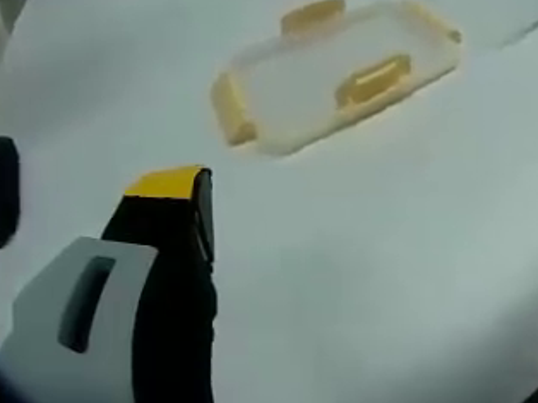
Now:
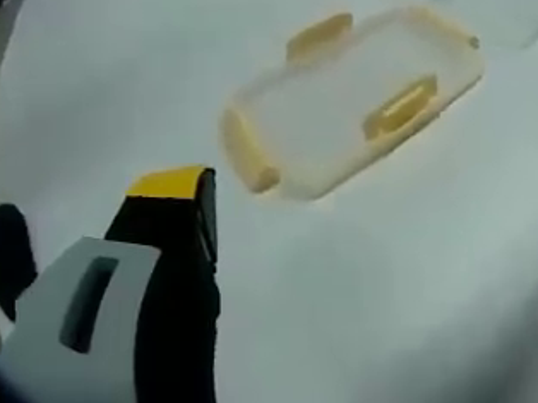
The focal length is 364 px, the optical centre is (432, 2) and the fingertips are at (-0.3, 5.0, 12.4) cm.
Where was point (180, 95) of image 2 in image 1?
[181, 60]
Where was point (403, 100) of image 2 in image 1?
[376, 73]
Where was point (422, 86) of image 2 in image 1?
[395, 62]
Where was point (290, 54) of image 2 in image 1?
[284, 28]
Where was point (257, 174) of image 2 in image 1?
[237, 128]
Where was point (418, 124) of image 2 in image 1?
[391, 99]
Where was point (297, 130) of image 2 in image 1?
[280, 95]
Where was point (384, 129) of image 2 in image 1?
[354, 98]
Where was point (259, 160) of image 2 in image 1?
[241, 116]
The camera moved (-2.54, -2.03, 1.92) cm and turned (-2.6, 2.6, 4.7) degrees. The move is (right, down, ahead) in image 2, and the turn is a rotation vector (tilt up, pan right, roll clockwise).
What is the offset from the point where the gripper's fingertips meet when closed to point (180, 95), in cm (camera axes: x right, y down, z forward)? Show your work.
In image 1: (181, 60)
Lens distortion: too large to triangulate
Depth by eye ~ 24.5 cm
Right of the camera ~ -21.1 cm
Down from the camera ~ 7.7 cm
From the fingertips = (right, down, depth) - fingertips = (-21.1, 7.7, 24.5) - (-0.3, 5.0, 12.4) = (-20.8, 2.7, 12.1) cm
Would closing now pinch that exact spot? no
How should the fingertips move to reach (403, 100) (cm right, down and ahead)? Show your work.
In image 1: (376, 73)
Lens distortion: small
Without the rotation = (376, 73) rotated by (2.6, -2.6, -4.7) degrees = (365, 61)
Parallax in y = 61 - 100 = -39 px
Pixels from centre = 61 - 2 = 59 px
Depth = (focal length * move down - pixels from centre * move ahead) / parallax = (364 * (-2.03) - 59 * 1.92) / (-39) = (-738.92 - 113.28) / (-39) = -852.2 / (-39) = 21.9 cm
Right of the camera = (x - centre x) * depth / focal length = (403 - 432) * 21.9 / 364 = -1.7 cm
Down from the camera = (y - centre y) * depth / focal length = (100 - 2) * 21.9 / 364 = 5.9 cm
From the fingertips = (right, down, depth) - fingertips = (-1.7, 5.9, 21.9) - (-0.3, 5.0, 12.4) = (-1.4, 0.9, 9.5) cm
Would closing now pinch that exact spot? no
